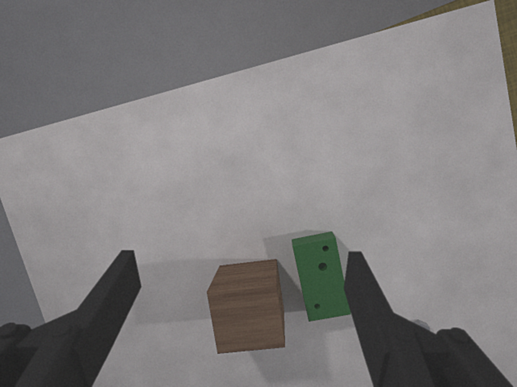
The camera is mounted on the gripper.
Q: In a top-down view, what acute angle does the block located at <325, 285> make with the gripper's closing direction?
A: 78 deg
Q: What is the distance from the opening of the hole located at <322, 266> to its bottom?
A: 0.6 centimetres
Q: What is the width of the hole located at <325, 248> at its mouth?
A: 0.6 centimetres
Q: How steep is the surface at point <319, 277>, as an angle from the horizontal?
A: 0 deg
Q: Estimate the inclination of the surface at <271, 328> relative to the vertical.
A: 90 deg
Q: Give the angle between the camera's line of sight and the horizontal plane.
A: 81 deg
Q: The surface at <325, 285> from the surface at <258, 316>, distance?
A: 7.4 centimetres
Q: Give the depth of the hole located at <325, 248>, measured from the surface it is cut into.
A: 0.8 centimetres
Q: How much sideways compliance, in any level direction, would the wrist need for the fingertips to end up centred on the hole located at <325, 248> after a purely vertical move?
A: 7.4 centimetres
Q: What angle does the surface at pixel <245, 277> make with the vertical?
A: 0 deg
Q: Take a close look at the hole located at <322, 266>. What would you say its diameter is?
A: 0.8 centimetres
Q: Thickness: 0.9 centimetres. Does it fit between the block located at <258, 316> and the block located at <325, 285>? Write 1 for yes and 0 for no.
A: 1
